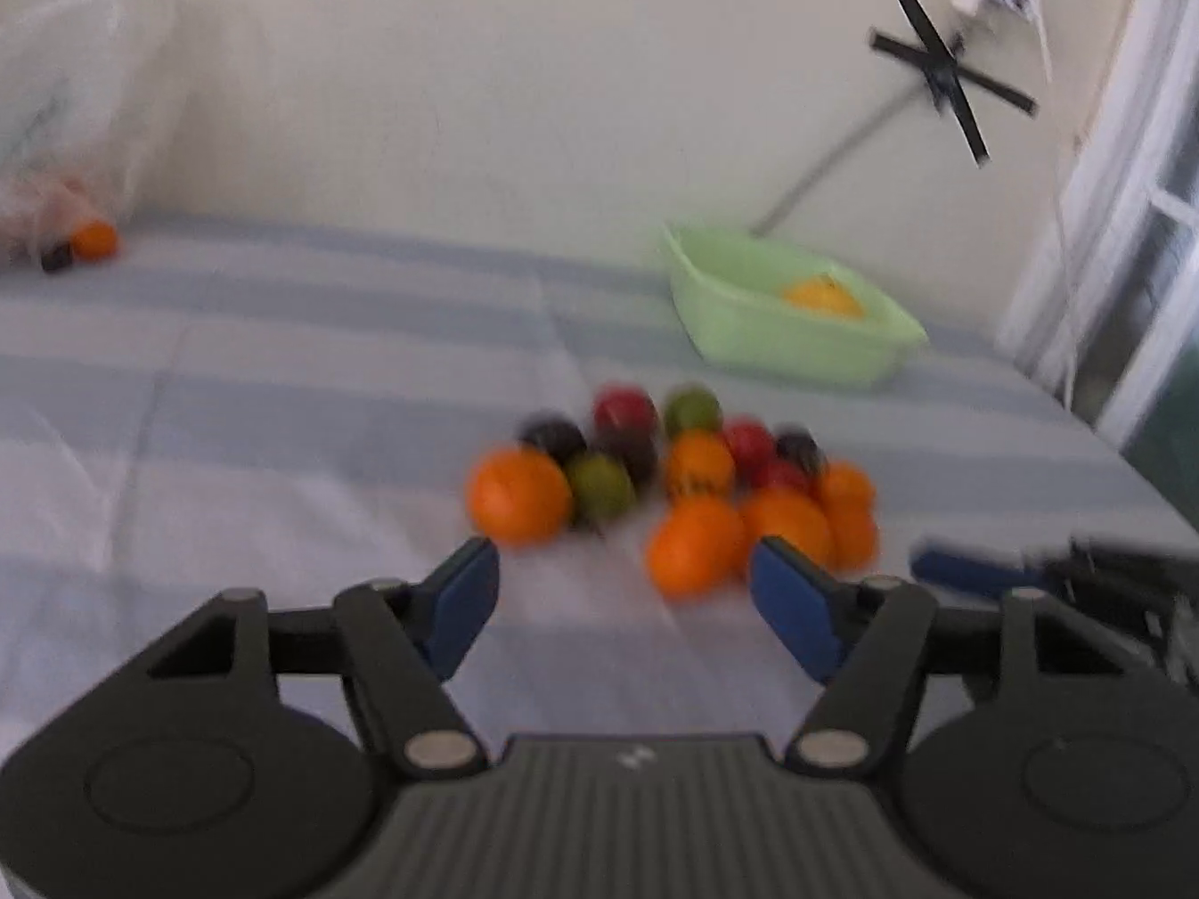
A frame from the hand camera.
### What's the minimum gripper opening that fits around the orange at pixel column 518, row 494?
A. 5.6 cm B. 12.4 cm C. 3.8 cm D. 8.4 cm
C

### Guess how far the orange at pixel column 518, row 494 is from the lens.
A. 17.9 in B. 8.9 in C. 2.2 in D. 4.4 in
B

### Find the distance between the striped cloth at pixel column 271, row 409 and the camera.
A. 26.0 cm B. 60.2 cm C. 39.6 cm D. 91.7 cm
A

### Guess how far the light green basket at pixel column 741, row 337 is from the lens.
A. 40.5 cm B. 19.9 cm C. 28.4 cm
A

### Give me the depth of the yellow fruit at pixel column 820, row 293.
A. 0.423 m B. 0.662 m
A

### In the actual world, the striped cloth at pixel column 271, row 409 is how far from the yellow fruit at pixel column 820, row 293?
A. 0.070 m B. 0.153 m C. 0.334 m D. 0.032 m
C

